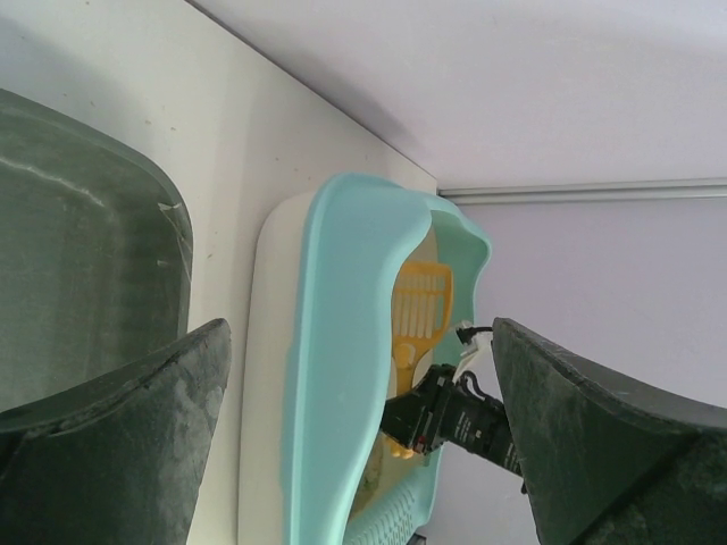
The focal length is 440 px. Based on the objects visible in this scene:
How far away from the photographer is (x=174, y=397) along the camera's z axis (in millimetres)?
105

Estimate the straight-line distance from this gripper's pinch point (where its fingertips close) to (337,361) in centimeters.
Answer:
23.9

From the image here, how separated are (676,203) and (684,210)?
17 mm

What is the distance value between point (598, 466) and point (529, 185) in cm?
85.9

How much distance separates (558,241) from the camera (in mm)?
856

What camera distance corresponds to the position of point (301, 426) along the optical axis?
1.254ft

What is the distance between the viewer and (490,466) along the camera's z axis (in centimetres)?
88.0

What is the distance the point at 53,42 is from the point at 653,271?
0.875 meters

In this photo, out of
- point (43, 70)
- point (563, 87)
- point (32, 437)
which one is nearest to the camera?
point (32, 437)

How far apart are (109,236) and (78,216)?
24 mm

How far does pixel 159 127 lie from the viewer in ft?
1.164

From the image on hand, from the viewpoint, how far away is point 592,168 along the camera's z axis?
738 mm

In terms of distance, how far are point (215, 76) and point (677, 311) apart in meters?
0.797

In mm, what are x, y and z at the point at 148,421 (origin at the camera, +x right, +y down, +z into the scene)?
(-46, 31, 92)

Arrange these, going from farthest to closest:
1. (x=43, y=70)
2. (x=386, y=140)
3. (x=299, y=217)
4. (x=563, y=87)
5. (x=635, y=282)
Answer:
(x=635, y=282)
(x=386, y=140)
(x=563, y=87)
(x=299, y=217)
(x=43, y=70)

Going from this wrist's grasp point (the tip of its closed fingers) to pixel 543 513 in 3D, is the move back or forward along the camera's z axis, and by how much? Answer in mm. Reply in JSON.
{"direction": "back", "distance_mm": 41}

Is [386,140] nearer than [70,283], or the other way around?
[70,283]

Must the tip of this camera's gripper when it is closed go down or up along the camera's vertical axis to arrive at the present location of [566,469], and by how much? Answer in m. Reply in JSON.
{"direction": "down", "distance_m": 0.024}

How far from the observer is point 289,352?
38.3 cm

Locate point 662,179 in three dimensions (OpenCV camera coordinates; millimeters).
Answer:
(512, -161, 756)

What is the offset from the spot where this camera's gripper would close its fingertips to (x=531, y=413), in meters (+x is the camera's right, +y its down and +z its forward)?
(0.045, 0.018, -0.035)

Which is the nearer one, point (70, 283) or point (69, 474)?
point (69, 474)

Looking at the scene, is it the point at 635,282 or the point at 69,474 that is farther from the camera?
the point at 635,282

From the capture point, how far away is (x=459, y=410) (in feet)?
1.601

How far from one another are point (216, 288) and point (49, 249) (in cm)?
14.7

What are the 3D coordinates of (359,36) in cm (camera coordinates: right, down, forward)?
(-0.7, -22.6, 42.0)

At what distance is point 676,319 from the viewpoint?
29.57 inches
